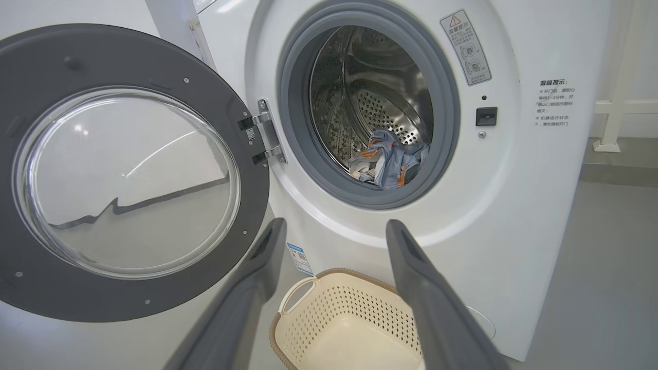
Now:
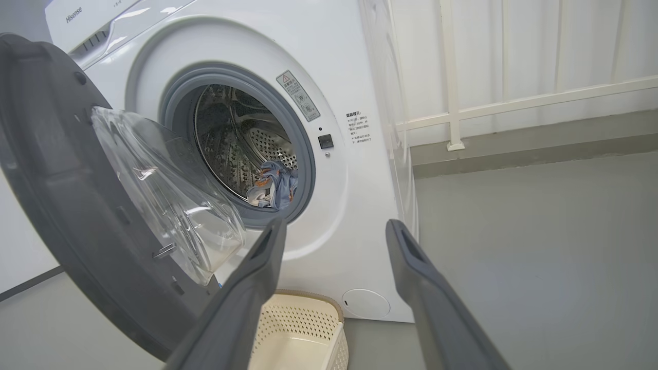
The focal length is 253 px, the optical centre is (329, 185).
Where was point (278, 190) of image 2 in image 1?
[386, 166]
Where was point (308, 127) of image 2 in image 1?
[465, 93]
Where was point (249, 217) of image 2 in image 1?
[346, 189]
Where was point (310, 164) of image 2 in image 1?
[450, 143]
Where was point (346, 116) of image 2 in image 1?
[540, 84]
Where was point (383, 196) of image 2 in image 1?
[554, 204]
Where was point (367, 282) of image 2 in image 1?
[481, 298]
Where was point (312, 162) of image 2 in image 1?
[454, 140]
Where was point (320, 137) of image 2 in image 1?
[479, 110]
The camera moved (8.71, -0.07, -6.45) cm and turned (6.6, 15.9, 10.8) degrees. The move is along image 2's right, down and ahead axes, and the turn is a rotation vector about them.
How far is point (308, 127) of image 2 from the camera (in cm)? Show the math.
In image 1: (465, 93)
Lens distortion: small
With the camera's turn undone = (465, 93) rotated by (-6.6, -15.9, -10.8) degrees = (368, 117)
Parallax in x = 368 - 308 = 60 px
Pixels from centre = 368 - 329 = 39 px
Depth = (focal length * move right - pixels from centre * move ahead) / parallax = (253 * 8.71 - 39 * (-6.45)) / 60 = (2203.63 - (-251.55)) / 60 = 2455.18 / 60 = 40.9 cm
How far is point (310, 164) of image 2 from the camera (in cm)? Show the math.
In image 1: (450, 143)
Lens distortion: small
With the camera's turn undone = (450, 143) rotated by (-6.6, -15.9, -10.8) degrees = (365, 161)
Parallax in x = 365 - 310 = 55 px
Pixels from centre = 365 - 329 = 36 px
Depth = (focal length * move right - pixels from centre * move ahead) / parallax = (253 * 8.71 - 36 * (-6.45)) / 55 = (2203.63 - (-232.2)) / 55 = 2435.83 / 55 = 44.3 cm
